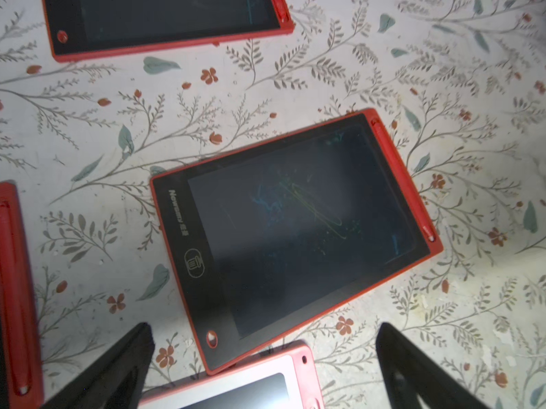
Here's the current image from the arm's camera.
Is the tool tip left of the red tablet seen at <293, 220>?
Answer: yes
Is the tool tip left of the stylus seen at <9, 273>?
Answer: no
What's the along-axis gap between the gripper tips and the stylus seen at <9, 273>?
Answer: 5.5 centimetres or so.
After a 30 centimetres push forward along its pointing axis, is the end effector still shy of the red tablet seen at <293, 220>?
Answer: no
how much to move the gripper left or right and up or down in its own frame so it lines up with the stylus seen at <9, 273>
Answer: The gripper should go 17.0 centimetres left and 2.1 centimetres down.
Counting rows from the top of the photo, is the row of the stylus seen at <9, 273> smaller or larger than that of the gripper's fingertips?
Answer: The row number is smaller for the stylus seen at <9, 273>.
